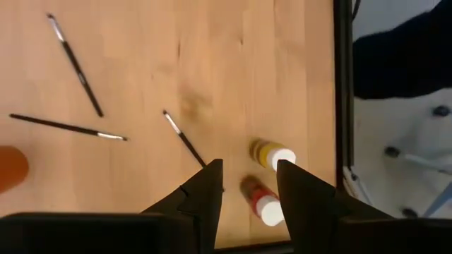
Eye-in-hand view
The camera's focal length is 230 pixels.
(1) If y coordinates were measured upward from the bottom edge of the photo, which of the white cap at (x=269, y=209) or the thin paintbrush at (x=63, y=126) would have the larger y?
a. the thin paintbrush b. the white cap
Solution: a
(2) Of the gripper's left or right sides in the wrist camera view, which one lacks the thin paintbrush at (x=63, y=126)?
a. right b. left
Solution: a
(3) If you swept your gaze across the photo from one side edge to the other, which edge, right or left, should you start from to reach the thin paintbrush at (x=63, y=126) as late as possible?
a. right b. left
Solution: a
